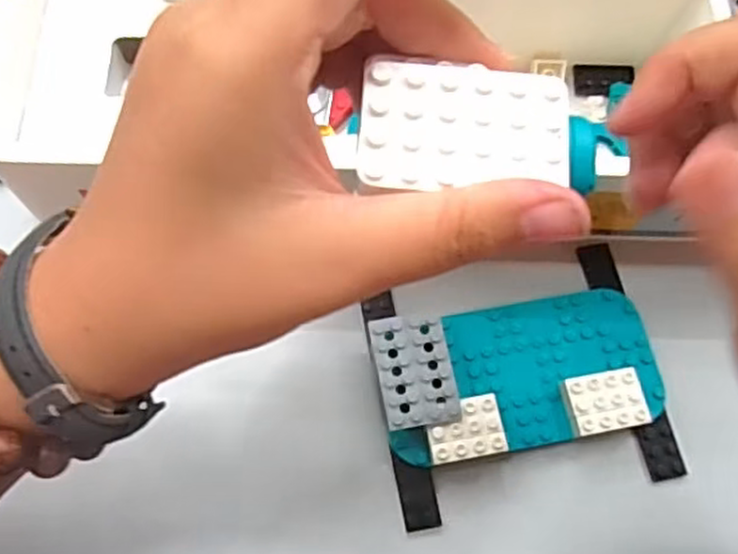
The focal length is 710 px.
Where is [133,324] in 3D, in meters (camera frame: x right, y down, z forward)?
(-0.050, 0.010, 0.151)

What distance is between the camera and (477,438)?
30.6 cm

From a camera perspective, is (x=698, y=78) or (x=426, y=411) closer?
(x=698, y=78)

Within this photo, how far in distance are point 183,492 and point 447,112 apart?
222 mm

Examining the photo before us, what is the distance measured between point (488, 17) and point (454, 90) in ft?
0.825

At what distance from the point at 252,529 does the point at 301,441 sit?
4.1cm

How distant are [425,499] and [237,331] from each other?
18.8 cm

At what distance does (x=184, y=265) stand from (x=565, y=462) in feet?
0.762

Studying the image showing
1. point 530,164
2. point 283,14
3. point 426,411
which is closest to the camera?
point 283,14

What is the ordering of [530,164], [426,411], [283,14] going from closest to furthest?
[283,14] < [530,164] < [426,411]

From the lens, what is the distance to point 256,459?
1.043ft

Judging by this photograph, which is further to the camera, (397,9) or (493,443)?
(493,443)

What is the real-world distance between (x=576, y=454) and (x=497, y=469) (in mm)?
36

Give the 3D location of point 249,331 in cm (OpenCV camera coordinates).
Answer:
(-2.6, 1.2, 15.6)

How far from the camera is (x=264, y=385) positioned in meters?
0.330

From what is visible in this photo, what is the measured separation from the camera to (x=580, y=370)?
0.329 meters

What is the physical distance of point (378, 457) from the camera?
1.047 ft

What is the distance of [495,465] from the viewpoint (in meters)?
0.321

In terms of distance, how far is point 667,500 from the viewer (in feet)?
1.074

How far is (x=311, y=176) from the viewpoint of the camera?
0.487ft

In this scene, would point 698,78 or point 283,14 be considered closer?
point 283,14

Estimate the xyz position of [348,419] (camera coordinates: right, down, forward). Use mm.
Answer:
(-10, 63, 324)

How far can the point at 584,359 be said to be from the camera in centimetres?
33.1
